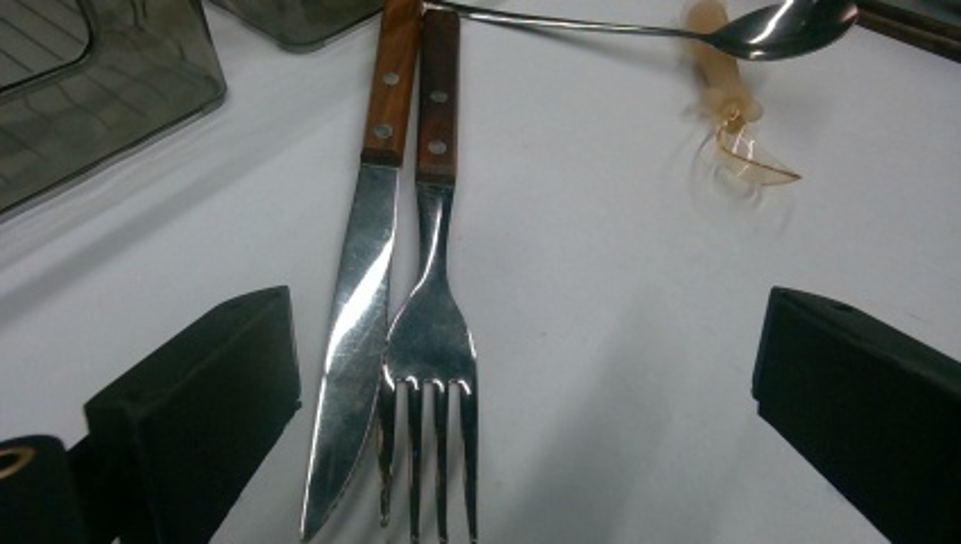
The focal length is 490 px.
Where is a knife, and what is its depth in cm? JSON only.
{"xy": [359, 311], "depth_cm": 13.1}
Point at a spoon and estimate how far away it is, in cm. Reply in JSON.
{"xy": [783, 30], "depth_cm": 19.5}
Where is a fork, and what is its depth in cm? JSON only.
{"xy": [429, 357], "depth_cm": 12.7}
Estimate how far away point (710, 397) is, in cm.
13.4
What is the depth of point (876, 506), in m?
0.067
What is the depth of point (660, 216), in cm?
17.1
